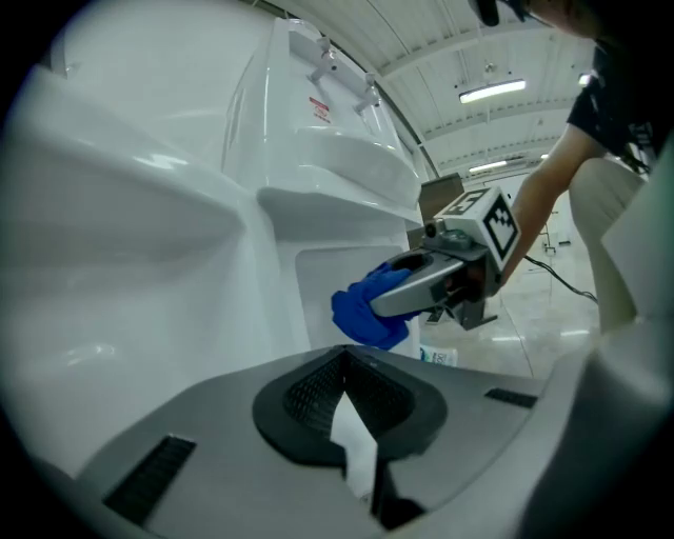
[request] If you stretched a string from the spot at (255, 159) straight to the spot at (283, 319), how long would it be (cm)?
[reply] 10.1 centimetres.
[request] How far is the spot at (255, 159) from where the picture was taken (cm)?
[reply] 7.9 centimetres.
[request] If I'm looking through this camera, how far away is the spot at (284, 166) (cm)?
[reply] 8.7 centimetres.
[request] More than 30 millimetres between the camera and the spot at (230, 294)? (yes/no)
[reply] Yes.
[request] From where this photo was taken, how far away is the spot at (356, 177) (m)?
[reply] 0.125 metres.
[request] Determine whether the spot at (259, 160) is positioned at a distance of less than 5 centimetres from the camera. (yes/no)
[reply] No.
